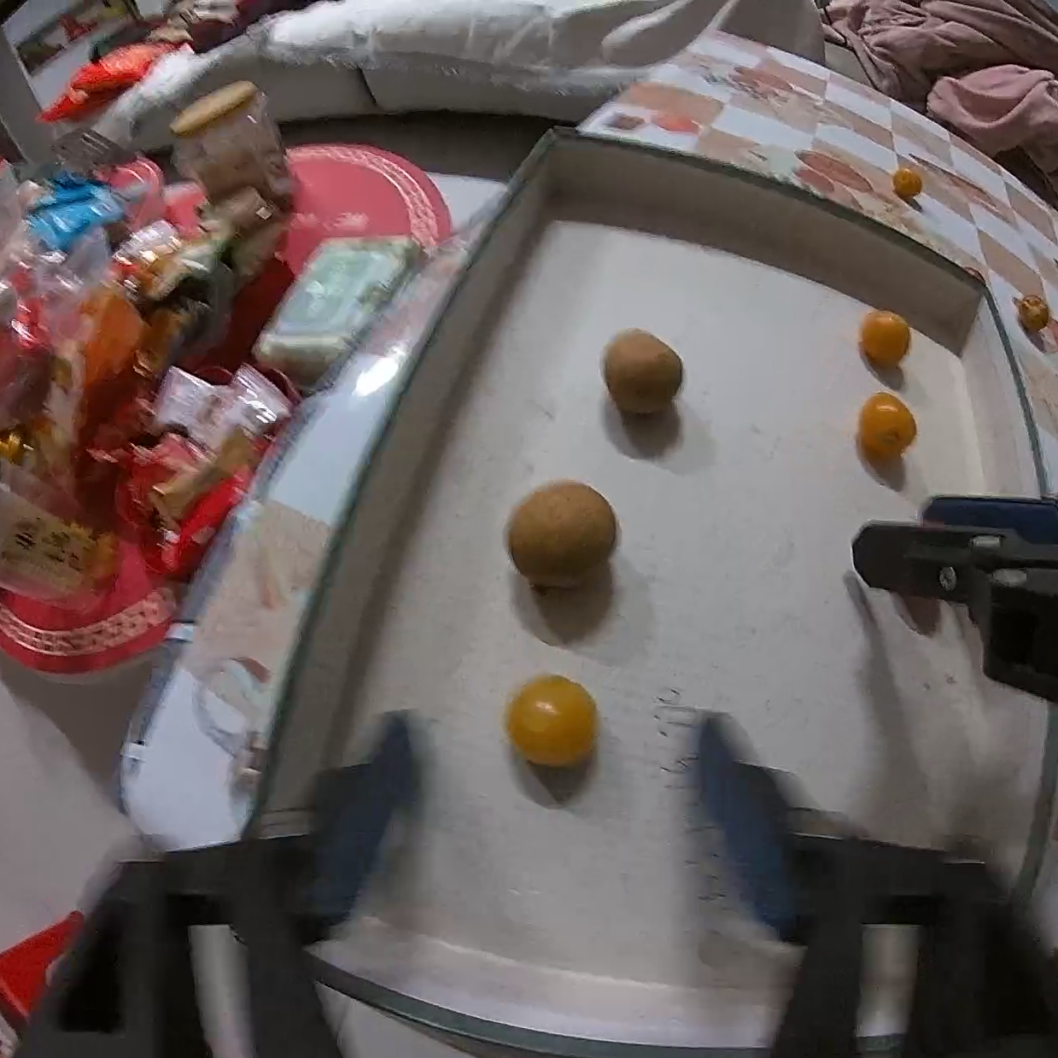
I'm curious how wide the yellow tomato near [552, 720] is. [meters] 0.021 m
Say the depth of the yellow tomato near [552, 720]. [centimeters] 11.1 cm
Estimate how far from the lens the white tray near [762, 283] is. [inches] 6.9 in
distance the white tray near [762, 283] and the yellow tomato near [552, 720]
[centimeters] 18.4 cm
